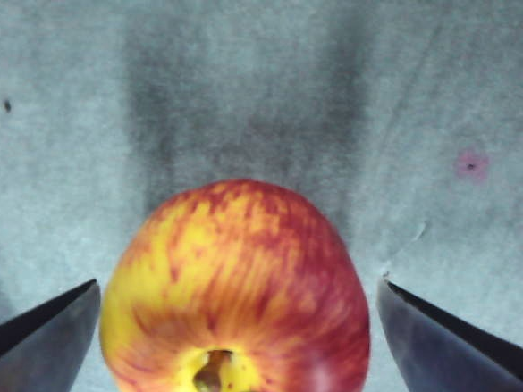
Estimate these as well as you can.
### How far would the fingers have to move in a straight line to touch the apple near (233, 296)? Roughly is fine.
Approx. 5cm.

